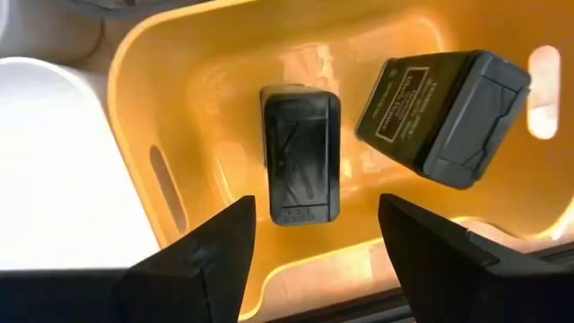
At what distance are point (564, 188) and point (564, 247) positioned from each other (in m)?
0.160

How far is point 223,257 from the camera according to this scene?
71 mm

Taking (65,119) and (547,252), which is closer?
(65,119)

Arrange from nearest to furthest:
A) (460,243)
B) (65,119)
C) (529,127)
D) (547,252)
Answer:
1. (460,243)
2. (529,127)
3. (65,119)
4. (547,252)

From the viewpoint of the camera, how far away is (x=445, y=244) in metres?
0.068

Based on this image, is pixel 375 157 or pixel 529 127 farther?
pixel 375 157

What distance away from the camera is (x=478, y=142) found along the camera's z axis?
0.126 meters

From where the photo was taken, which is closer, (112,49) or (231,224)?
(231,224)

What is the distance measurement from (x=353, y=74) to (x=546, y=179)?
0.123 m

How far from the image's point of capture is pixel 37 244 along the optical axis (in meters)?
0.205

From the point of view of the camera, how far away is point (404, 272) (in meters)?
0.087

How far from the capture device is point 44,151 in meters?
0.191

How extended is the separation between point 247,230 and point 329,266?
17.4 centimetres

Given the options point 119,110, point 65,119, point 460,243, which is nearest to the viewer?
point 460,243

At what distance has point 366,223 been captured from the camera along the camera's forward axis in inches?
7.46

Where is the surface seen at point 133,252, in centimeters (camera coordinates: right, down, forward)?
(-11.0, 6.6, 21.1)

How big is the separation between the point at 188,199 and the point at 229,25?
9.2cm

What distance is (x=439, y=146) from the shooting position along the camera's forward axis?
0.411ft

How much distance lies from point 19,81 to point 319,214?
199mm

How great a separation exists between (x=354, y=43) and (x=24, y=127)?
222mm

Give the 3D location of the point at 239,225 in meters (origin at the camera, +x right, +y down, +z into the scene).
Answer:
(-0.013, 0.018, 0.083)

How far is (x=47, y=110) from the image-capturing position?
186 millimetres

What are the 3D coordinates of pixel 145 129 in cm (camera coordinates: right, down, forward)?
(-6.3, -1.4, 13.2)
